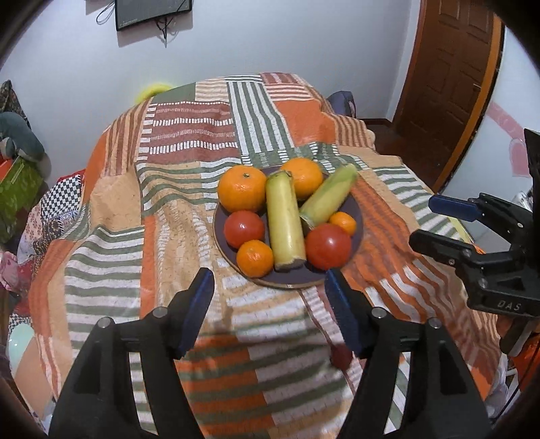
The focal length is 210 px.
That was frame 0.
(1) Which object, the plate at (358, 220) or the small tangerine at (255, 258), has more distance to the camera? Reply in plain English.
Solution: It would be the plate.
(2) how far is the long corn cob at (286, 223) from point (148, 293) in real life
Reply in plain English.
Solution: Looks like 0.178 m.
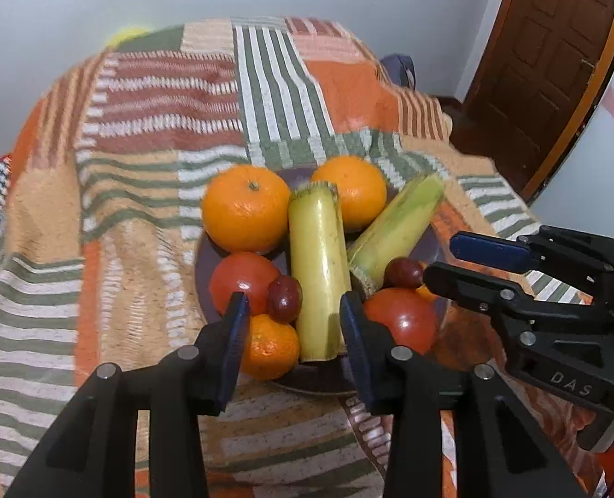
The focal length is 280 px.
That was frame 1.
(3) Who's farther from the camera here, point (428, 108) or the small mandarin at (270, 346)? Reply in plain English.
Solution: Point (428, 108) is deeper.
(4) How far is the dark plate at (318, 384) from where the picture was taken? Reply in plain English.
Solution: 0.154 m or so.
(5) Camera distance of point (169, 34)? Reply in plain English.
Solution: Roughly 0.312 m.
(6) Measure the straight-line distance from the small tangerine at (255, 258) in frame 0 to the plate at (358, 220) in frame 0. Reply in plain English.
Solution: Best guess: 0.143 m.
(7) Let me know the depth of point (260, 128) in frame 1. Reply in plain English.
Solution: It's about 0.305 m away.
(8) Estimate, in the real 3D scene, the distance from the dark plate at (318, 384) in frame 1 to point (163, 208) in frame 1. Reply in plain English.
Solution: About 0.187 m apart.
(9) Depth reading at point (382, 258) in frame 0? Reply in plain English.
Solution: Depth: 0.229 m.
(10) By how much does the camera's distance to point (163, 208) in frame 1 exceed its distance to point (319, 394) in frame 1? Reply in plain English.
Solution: 0.063 m more distance.
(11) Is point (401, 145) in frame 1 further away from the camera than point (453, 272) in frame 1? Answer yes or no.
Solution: Yes
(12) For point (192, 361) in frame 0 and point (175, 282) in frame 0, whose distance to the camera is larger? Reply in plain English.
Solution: That's point (175, 282) in frame 0.
